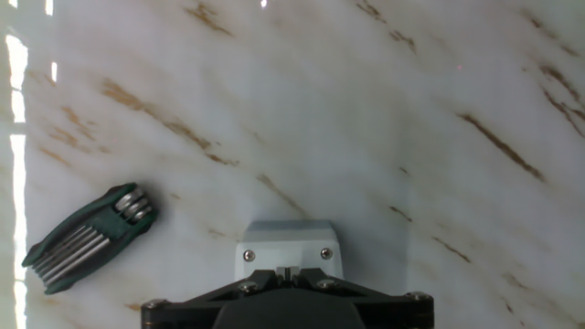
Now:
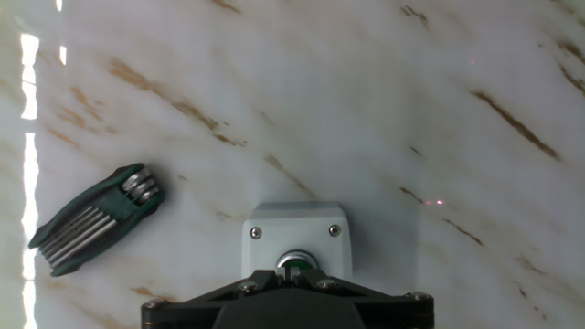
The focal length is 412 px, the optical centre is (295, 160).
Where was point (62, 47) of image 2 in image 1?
[53, 64]
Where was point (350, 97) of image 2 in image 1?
[341, 118]
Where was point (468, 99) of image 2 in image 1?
[455, 120]
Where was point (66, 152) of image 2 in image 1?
[58, 171]
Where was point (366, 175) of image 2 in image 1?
[357, 194]
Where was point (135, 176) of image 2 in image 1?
[128, 196]
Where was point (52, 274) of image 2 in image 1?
[46, 292]
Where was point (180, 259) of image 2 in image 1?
[173, 276]
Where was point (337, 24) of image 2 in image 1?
[328, 46]
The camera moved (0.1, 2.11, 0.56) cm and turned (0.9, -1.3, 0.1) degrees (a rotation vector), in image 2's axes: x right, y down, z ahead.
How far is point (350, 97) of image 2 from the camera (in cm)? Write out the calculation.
In image 1: (341, 118)
Lens distortion: small
Without the rotation = (341, 118) rotated by (-0.9, 1.3, -0.1) degrees = (350, 124)
Parallax in y = 124 - 97 = 27 px
Pixels from centre = 124 - 160 = -36 px
Depth = (focal length * move down - pixels from centre * move ahead) / parallax = (412 * 2.11 - (-36) * 0.56) / 27 = (869.32 - (-20.16)) / 27 = 889.48 / 27 = 32.9 cm
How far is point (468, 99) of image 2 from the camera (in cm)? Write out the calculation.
In image 1: (455, 120)
Lens distortion: small
Without the rotation = (455, 120) rotated by (-0.9, 1.3, -0.1) degrees = (466, 126)
Parallax in y = 126 - 99 = 27 px
Pixels from centre = 126 - 160 = -34 px
Depth = (focal length * move down - pixels from centre * move ahead) / parallax = (412 * 2.11 - (-34) * 0.56) / 27 = (869.32 - (-19.04)) / 27 = 888.36 / 27 = 32.9 cm
